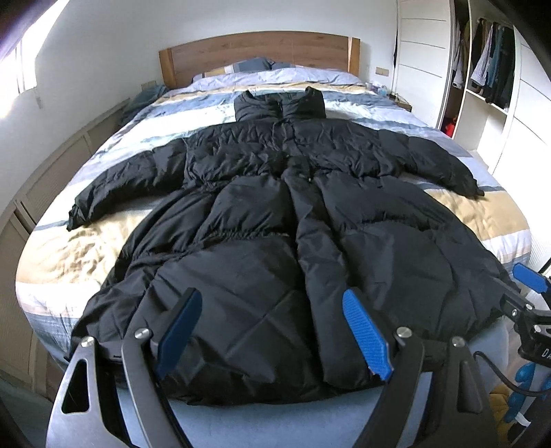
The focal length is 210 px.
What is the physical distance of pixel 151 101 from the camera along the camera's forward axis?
1.29 meters

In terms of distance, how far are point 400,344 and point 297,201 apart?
234 millimetres

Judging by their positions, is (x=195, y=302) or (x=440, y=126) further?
(x=440, y=126)

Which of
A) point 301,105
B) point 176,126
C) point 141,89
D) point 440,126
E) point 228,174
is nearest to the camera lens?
point 228,174

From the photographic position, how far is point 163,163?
0.40 m

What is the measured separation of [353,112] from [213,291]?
0.90 metres

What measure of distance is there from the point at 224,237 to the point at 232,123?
398 mm

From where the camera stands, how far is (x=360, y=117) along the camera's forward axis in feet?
2.28

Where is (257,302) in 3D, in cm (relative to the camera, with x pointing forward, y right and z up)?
(15.7, -1.2, -5.4)

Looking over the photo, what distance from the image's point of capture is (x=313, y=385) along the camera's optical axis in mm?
118

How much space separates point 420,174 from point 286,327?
1.605 ft

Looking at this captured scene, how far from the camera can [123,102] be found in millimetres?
1359

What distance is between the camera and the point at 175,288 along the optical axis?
0.18 metres

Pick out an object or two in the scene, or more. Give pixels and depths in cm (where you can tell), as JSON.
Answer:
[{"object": "bed", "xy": [86, 241]}, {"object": "open wardrobe", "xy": [488, 69]}, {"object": "long black puffer coat", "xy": [275, 220], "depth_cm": 25.1}, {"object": "wooden headboard", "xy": [258, 51], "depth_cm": 135.6}, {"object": "low cabinet", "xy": [41, 186]}]

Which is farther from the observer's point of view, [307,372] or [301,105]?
[301,105]

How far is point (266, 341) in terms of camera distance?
133mm

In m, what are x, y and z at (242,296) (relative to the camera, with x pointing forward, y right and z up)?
(0.160, -0.024, -0.051)

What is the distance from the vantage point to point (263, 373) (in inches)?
4.59
